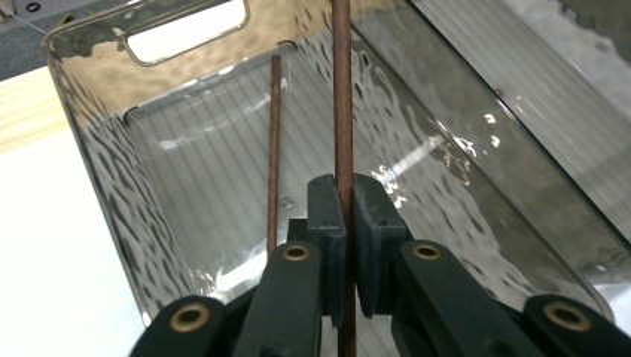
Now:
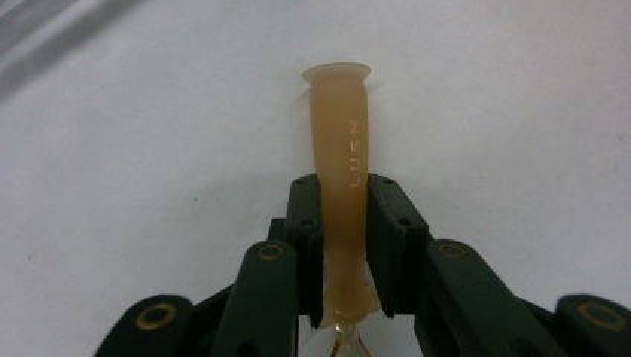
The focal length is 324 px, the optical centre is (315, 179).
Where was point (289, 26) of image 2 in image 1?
out of view
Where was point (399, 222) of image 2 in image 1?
on the gripper
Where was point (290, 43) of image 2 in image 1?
out of view
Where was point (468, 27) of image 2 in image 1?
out of view
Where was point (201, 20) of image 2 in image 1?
out of view
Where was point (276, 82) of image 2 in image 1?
out of view
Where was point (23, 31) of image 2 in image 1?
out of view
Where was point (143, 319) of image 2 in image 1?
on the gripper
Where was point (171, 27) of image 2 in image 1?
out of view
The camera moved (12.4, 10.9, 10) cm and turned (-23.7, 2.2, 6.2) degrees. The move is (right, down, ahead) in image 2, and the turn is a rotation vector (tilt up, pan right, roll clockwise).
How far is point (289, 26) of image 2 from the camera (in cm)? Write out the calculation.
In image 1: out of view, so can't triangulate
Estimated depth ≈ 11.0 cm
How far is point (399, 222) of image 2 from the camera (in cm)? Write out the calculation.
In image 1: it moves with the camera, so can't triangulate
Estimated depth ≈ 7.3 cm
